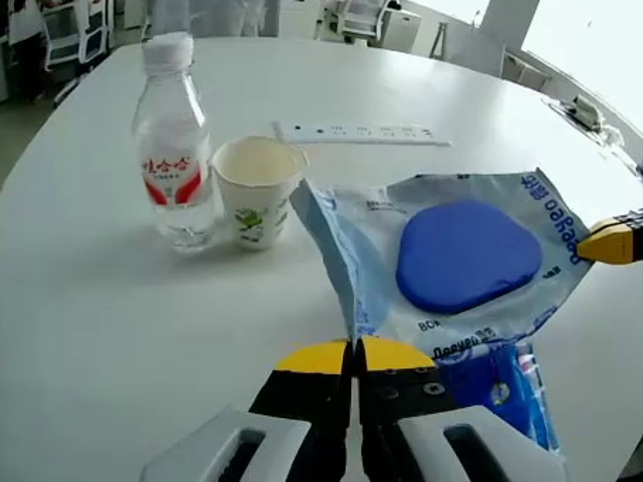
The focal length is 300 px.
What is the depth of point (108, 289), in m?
0.184
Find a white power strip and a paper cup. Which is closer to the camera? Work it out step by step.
White power strip: at (293, 132), depth ~ 41.2 cm
Paper cup: at (258, 170), depth ~ 23.8 cm
Compare the depths: 23.8 < 41.2
Answer: paper cup
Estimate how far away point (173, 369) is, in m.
0.162
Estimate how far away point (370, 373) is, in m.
0.082
